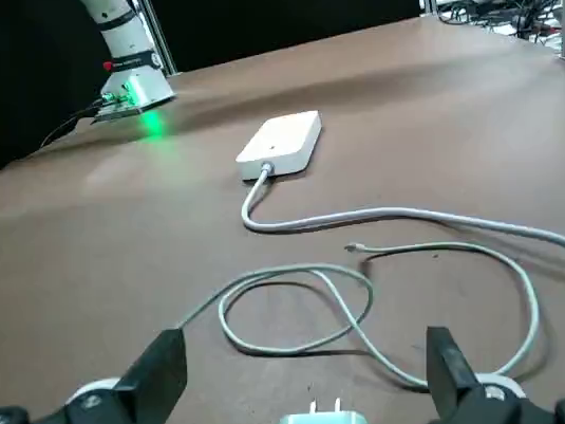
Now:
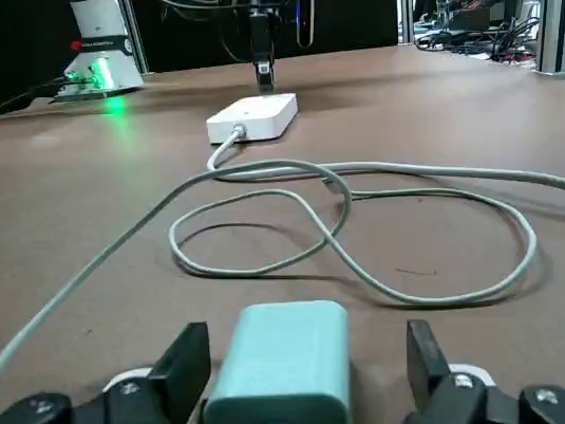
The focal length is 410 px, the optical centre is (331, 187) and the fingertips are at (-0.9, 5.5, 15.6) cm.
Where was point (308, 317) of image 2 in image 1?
out of view
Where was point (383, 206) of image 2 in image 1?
[403, 263]
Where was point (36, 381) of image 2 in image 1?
out of view
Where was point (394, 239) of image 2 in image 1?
[413, 307]
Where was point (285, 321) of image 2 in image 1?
out of view
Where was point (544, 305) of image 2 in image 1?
[547, 386]
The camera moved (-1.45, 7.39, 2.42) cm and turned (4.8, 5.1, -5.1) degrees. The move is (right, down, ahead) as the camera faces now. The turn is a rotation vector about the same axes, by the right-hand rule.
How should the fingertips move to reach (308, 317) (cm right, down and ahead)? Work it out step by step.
Same point in image 1: out of view, so can't triangulate
Depth ≈ 14.3 cm
Right of the camera = (x - centre x) × depth / focal length = (308 - 331) × 14.3 / 410 = -0.8 cm
Down from the camera = (y - centre y) × depth / focal length = (317 - 187) × 14.3 / 410 = 4.5 cm
Offset = (right, down, depth) - fingertips = (-0.8, 4.5, 14.3) - (-0.9, 5.5, 15.6) = (0.1, -1.0, -1.3) cm
Would the fingertips close on that exact spot? maybe
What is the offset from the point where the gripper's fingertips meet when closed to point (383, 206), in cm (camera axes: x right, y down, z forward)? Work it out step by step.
Same point in image 1: (403, 263)
Lens distortion: small
Corrected for the turn = (403, 263) rotated by (-4.8, -5.1, 5.1) degrees = (358, 303)
Shift in y = 303 - 206 = 97 px
Pixels from centre = 303 - 187 = 116 px
Depth = (focal length × move down - pixels from centre × move ahead) / shift = (410 × 7.39 - 116 × 2.42) / 97 = (3029.9 - 280.72) / 97 = 2749.18 / 97 = 28.3 cm
Right of the camera = (x - centre x) × depth / focal length = (383 - 331) × 28.3 / 410 = 3.6 cm
Down from the camera = (y - centre y) × depth / focal length = (206 - 187) × 28.3 / 410 = 1.3 cm
Offset = (right, down, depth) - fingertips = (3.6, 1.3, 28.3) - (-0.9, 5.5, 15.6) = (4.5, -4.2, 12.7) cm
Would the fingertips close on that exact spot? no
